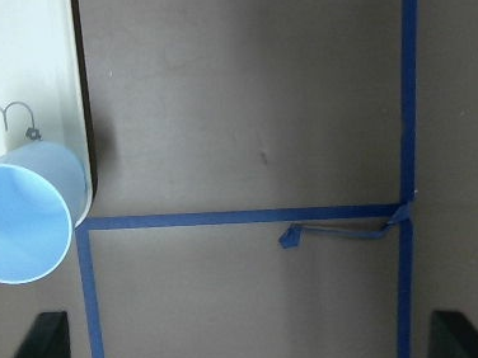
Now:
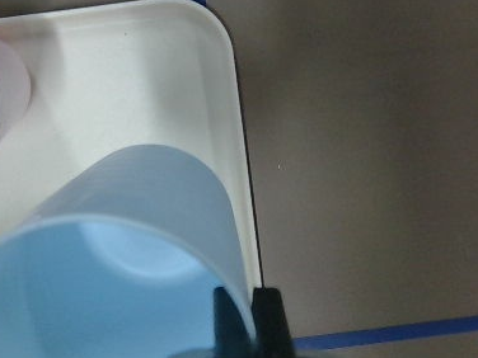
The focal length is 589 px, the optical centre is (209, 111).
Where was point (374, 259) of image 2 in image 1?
[187, 158]
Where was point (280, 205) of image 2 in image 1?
[110, 107]
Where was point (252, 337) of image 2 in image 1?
on the gripper
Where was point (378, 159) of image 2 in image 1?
[192, 74]
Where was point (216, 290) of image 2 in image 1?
on the gripper
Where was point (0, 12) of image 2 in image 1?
out of view
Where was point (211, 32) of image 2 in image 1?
out of view
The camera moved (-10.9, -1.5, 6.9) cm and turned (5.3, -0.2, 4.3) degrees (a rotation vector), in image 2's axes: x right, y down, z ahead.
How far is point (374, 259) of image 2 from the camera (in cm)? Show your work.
In image 1: (187, 158)
Lens distortion: small
Corrected for the turn = (187, 158) rotated by (-5.3, 0.2, -4.3) degrees = (194, 215)
Shift in x = 194 - 374 = -180 px
Pixels from centre = 194 - 209 = -15 px
Depth = (focal length × move right - pixels from centre × move ahead) / shift = (589 × (-10.9) - (-15) × 6.9) / (-180) = (-6420.1 - (-103.5)) / (-180) = -6316.6 / (-180) = 35.1 cm
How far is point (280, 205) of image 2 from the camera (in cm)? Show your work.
In image 1: (110, 107)
Lens distortion: small
Corrected for the turn = (110, 107) rotated by (-5.3, 0.2, -4.3) degrees = (114, 169)
Shift in x = 114 - 280 = -166 px
Pixels from centre = 114 - 209 = -95 px
Depth = (focal length × move right - pixels from centre × move ahead) / shift = (589 × (-10.9) - (-95) × 6.9) / (-166) = (-6420.1 - (-655.5)) / (-166) = -5764.6 / (-166) = 34.7 cm
